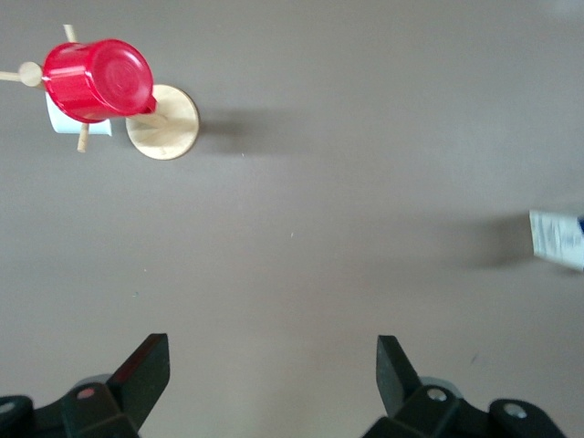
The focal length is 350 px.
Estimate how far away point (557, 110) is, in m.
0.57
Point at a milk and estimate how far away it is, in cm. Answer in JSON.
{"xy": [558, 237], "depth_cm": 52.4}
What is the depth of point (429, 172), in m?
0.59
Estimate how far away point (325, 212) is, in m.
0.61
